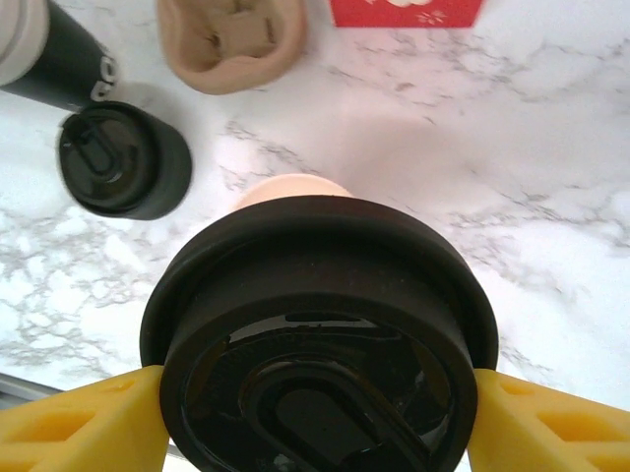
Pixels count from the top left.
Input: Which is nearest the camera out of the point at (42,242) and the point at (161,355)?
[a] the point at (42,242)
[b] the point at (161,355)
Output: b
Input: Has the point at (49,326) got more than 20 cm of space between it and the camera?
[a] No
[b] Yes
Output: b
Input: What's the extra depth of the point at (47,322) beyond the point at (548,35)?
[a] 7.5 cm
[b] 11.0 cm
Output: a
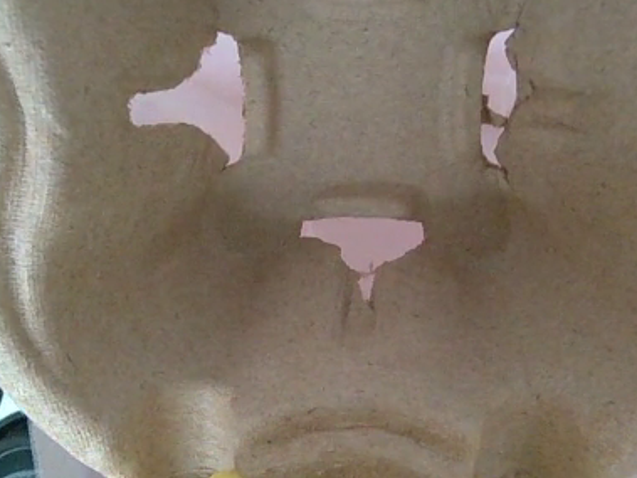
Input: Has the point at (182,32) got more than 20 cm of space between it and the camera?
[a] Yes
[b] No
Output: b
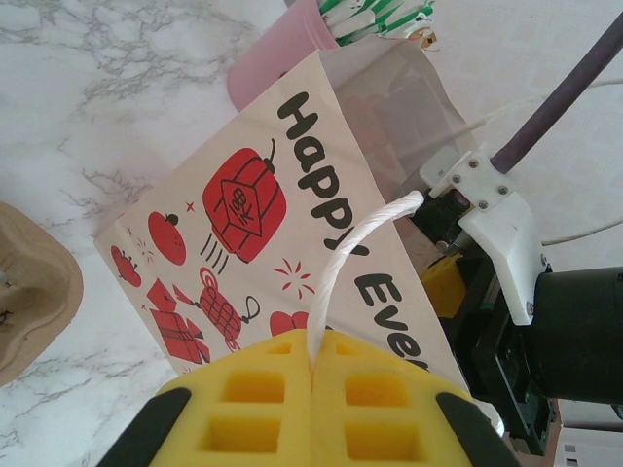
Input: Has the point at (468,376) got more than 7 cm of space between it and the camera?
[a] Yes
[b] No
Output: a
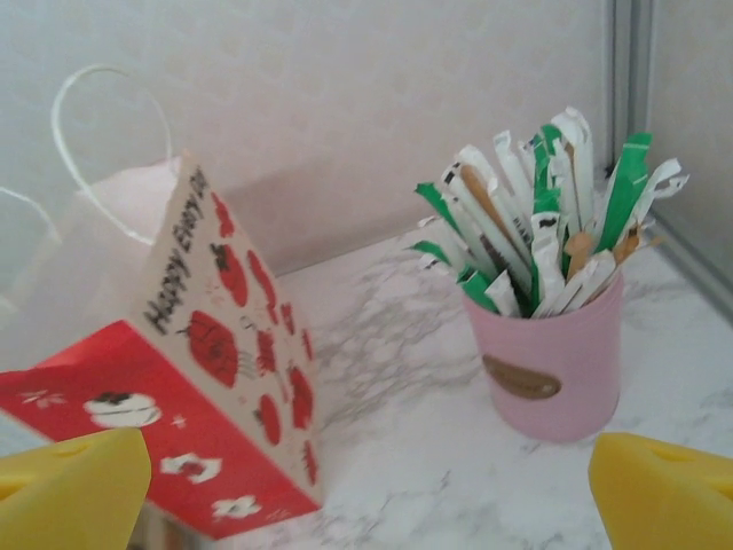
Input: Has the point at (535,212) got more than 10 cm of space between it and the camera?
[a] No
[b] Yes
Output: b
